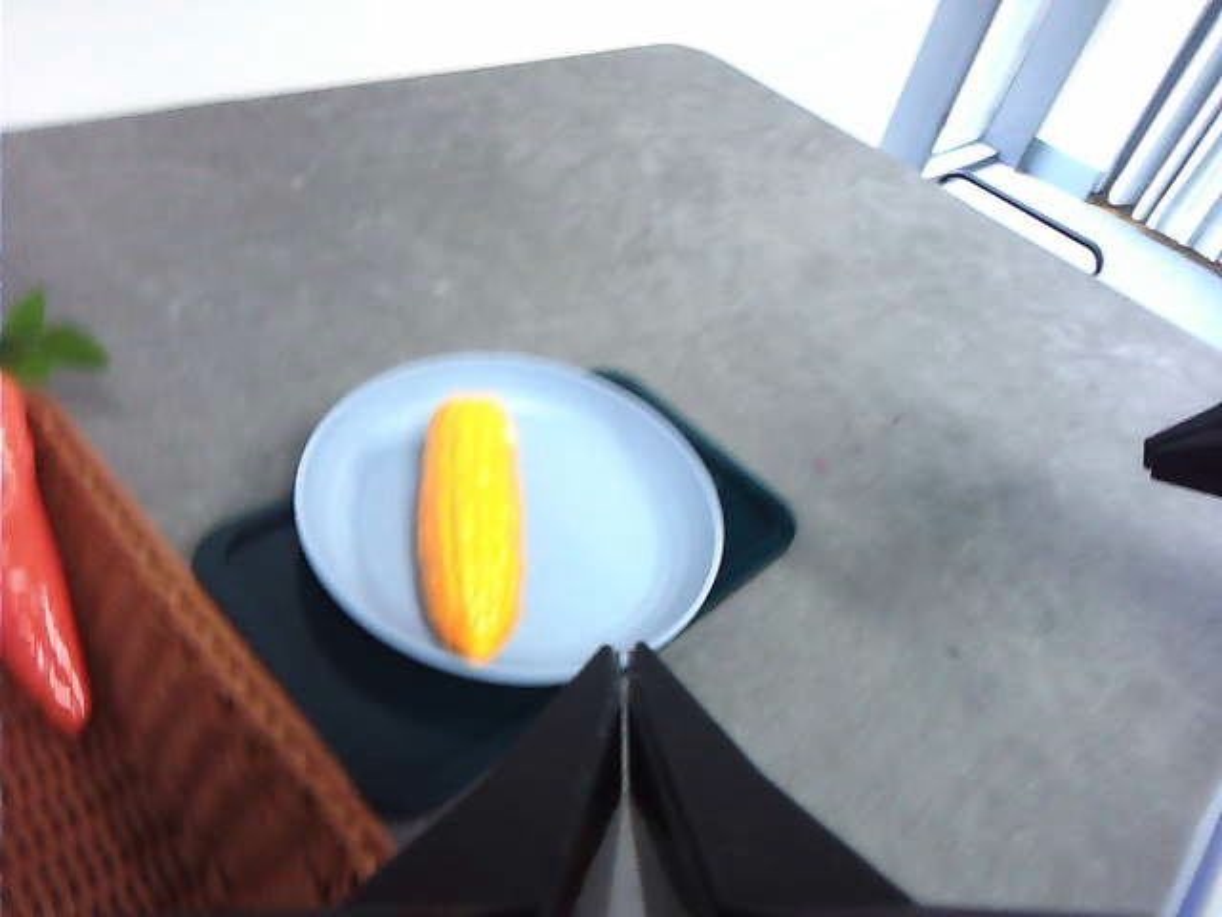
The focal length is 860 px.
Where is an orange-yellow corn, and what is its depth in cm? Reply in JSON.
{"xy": [472, 522], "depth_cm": 38.0}
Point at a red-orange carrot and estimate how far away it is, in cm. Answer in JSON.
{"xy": [37, 574], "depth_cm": 30.9}
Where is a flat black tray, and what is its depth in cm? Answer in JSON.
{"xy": [287, 614], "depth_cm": 37.1}
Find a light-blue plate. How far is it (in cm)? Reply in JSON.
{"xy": [613, 514], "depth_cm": 45.4}
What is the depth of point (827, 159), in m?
0.879
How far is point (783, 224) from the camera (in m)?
0.753
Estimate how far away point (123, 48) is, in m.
0.611
